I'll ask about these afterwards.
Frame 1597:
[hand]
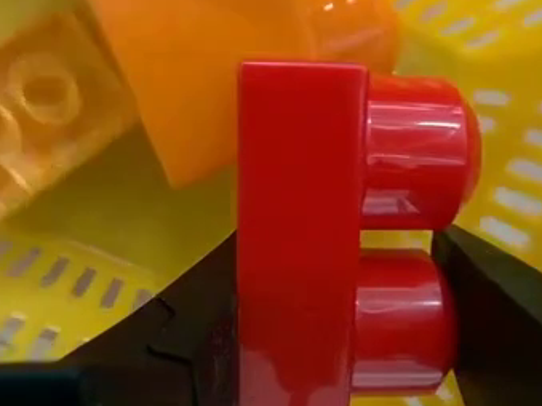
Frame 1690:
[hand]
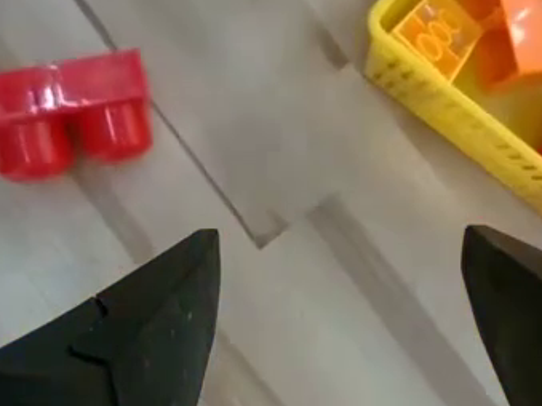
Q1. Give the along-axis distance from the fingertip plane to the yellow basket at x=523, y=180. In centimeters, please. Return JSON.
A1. {"answer_cm": 11.7}

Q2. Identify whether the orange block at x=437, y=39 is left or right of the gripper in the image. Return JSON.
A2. {"answer": "right"}

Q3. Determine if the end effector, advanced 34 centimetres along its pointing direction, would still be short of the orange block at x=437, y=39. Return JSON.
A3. {"answer": false}

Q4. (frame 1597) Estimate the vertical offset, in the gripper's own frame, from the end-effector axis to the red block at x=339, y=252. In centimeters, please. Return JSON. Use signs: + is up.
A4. {"up_cm": 1.6}

